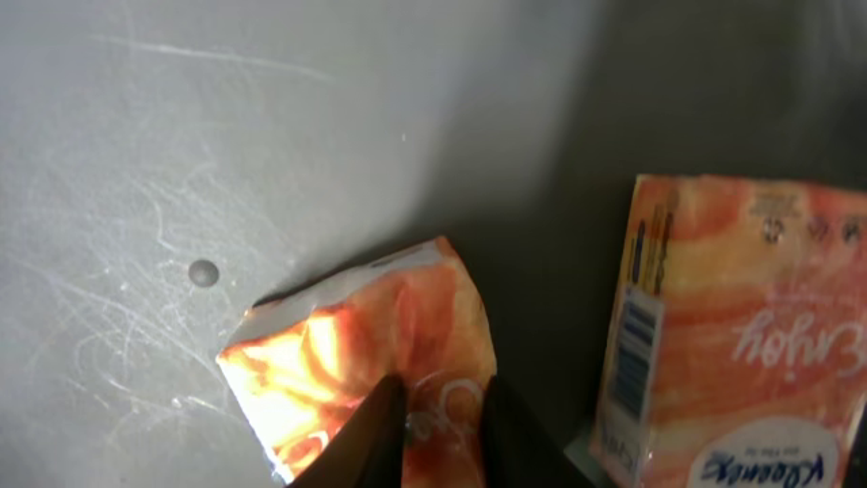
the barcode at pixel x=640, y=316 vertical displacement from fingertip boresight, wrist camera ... 0.5 in up
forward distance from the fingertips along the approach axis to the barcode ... 0.5 in
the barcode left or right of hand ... Right
